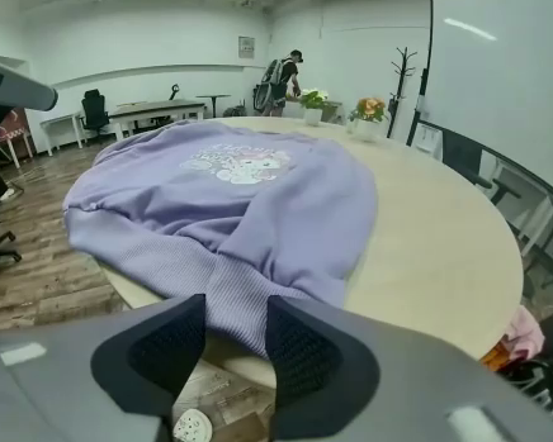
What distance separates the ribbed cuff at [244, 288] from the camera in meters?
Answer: approximately 0.113 metres
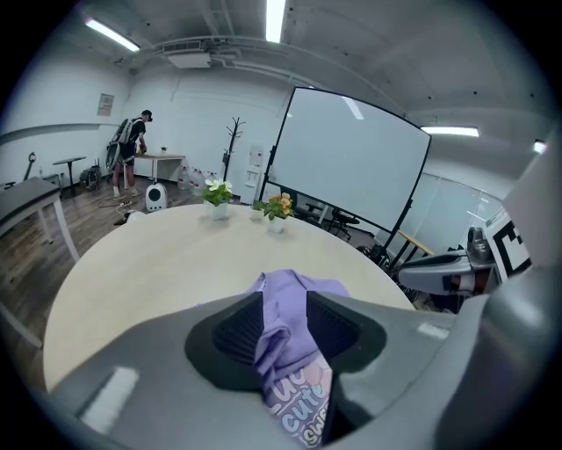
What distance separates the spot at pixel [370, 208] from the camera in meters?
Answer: approximately 0.944 metres
